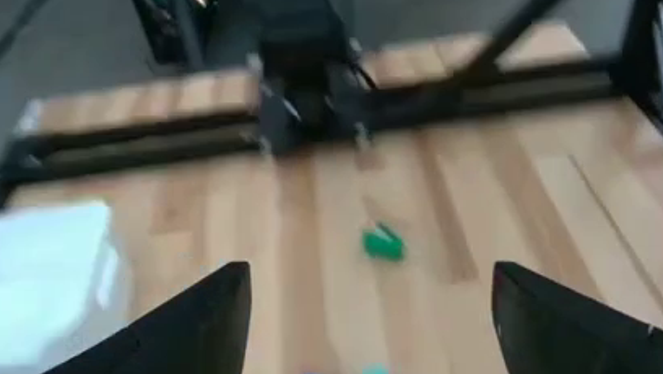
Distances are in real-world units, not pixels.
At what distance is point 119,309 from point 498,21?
2.364m

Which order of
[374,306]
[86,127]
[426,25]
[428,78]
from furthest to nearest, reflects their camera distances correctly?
1. [426,25]
2. [86,127]
3. [428,78]
4. [374,306]

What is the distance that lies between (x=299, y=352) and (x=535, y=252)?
0.723 feet

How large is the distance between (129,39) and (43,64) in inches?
17.94

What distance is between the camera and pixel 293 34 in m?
0.499

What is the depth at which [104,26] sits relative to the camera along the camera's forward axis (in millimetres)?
2923

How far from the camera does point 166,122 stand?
2.114 ft

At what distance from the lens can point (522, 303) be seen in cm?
9.2

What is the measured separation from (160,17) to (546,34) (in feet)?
6.495

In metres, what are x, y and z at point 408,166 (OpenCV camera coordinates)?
(0.082, -0.021, 0.560)

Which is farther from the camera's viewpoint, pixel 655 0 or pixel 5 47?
pixel 5 47

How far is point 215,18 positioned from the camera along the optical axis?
7.866ft

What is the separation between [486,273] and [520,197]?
0.101 m

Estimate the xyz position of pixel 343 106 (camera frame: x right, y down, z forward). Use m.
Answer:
(0.014, -0.091, 0.597)

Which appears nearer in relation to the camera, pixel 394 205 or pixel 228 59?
pixel 394 205

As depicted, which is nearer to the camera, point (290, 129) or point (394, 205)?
point (394, 205)

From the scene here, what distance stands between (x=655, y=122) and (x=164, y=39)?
7.200 ft

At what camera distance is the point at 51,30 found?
3004 millimetres

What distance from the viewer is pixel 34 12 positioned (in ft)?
10.601

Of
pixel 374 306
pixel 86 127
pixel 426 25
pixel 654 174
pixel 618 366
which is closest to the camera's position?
pixel 618 366

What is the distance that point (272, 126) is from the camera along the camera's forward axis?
593mm

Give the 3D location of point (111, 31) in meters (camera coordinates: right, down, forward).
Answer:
(-1.208, -0.851, 2.872)

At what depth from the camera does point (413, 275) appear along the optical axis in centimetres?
45.7
